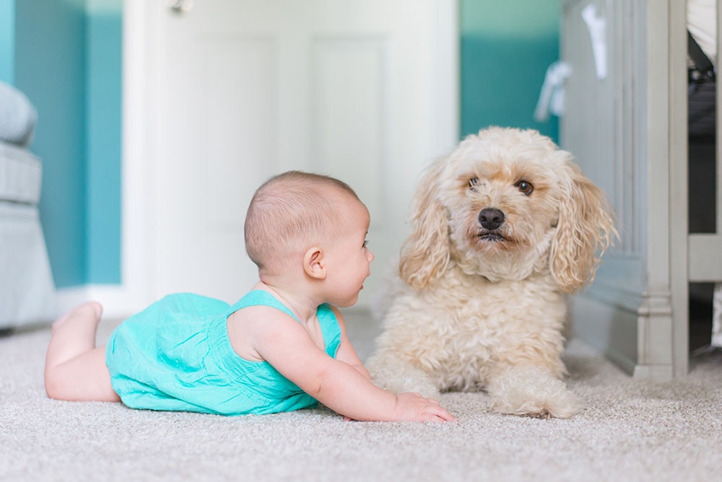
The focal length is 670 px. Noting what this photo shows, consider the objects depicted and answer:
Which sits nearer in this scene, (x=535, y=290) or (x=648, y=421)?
(x=648, y=421)

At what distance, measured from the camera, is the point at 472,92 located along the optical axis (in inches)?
127

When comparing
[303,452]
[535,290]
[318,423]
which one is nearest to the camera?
[303,452]

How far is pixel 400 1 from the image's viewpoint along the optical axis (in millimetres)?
3295

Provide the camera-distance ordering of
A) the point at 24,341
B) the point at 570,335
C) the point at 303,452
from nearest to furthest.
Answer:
the point at 303,452, the point at 570,335, the point at 24,341

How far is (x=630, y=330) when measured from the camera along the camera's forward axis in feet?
5.79

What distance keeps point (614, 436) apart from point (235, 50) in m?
2.81

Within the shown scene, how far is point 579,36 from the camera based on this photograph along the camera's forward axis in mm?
2568

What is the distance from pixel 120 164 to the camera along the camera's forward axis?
3.36 m

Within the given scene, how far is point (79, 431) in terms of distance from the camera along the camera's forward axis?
1.07m

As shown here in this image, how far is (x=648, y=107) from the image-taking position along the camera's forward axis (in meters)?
1.66

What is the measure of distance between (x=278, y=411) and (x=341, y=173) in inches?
85.6

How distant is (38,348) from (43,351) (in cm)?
8

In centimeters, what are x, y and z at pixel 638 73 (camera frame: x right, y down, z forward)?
(74, -44, 177)

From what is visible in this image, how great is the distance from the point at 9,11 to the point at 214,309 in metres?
1.93

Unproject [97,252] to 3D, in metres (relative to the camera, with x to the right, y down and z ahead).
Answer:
(-1.33, 0.06, 3.37)

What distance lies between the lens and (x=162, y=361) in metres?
1.27

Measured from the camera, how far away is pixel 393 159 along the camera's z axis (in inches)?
131

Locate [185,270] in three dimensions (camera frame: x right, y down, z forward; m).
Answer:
(-0.88, 0.15, 3.36)

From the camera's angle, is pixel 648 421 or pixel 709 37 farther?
pixel 709 37

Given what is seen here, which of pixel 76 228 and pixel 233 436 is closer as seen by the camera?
pixel 233 436

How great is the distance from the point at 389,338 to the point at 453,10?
219 centimetres

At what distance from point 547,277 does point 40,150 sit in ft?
7.60
